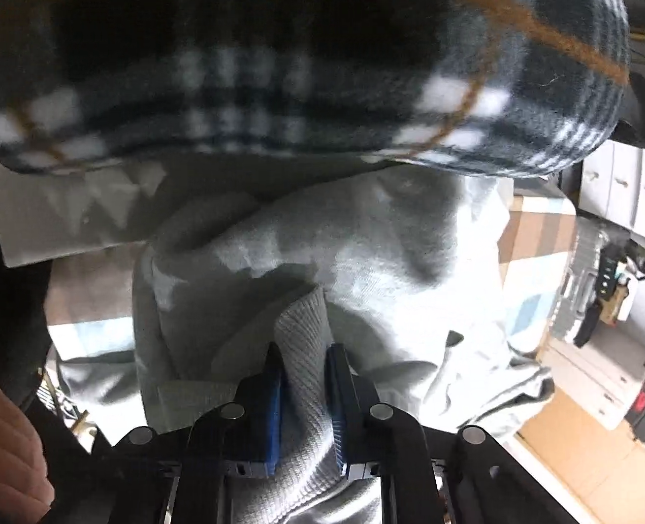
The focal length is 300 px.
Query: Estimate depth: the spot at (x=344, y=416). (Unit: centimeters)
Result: 7.9 centimeters
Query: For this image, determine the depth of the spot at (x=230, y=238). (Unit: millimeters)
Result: 114 millimeters
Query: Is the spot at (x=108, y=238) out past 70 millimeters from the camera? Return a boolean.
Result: true
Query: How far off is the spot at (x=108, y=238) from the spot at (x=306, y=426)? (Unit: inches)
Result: 5.3 inches
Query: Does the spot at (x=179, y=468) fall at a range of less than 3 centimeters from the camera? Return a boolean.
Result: false
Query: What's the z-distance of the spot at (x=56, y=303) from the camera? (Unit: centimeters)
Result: 13.5 centimeters
